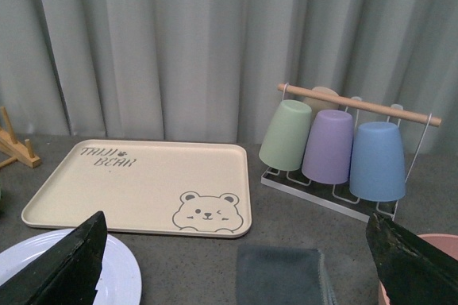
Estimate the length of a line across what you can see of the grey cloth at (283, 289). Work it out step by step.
True size ≈ 12.3 cm
Edge pixels: (236, 289), (332, 289)
Apparent size = 332 − 236 = 96 px
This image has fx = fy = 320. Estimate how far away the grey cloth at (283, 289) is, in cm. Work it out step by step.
Distance from the camera = focal length × true size ÷ apparent size = 320 × 12.3 ÷ 96 = 41.0 cm
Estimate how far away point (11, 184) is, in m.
0.607
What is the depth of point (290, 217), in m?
0.532
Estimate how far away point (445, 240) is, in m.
0.375
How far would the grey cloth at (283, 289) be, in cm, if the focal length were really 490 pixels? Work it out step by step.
Distance from the camera = focal length × true size ÷ apparent size = 490 × 12.3 ÷ 96 = 62.8 cm
